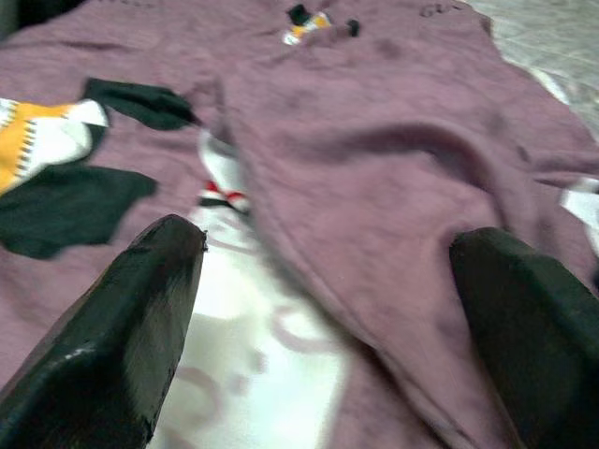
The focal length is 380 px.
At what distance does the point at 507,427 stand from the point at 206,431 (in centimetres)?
6.8

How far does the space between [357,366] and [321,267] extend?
0.027 m

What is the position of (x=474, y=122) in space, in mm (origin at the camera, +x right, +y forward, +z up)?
(57, 125, 33)

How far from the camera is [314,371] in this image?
0.318 feet

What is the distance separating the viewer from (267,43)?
45.3cm

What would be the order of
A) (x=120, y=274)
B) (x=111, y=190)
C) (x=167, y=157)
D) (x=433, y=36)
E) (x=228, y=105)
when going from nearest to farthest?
(x=120, y=274) < (x=228, y=105) < (x=111, y=190) < (x=167, y=157) < (x=433, y=36)

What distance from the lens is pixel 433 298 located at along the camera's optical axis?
93mm

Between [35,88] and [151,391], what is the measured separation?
341 mm

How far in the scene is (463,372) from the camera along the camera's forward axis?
0.083 metres

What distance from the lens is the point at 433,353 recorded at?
86 mm

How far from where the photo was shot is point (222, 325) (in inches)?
4.52

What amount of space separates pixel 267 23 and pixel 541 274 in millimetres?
522

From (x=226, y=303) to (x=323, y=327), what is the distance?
3.5 cm

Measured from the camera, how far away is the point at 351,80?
0.518 ft

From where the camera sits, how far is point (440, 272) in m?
0.097

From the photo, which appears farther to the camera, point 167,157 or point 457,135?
point 167,157

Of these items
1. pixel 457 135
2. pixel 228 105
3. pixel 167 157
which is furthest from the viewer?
pixel 167 157

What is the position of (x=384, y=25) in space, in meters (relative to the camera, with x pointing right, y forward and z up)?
(0.115, 0.517, 0.266)

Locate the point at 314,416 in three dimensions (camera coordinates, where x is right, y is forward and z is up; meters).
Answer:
(0.004, 0.090, -0.047)

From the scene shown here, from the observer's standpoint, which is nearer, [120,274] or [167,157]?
[120,274]

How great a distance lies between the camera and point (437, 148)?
12.7 cm

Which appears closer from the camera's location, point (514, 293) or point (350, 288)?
point (514, 293)
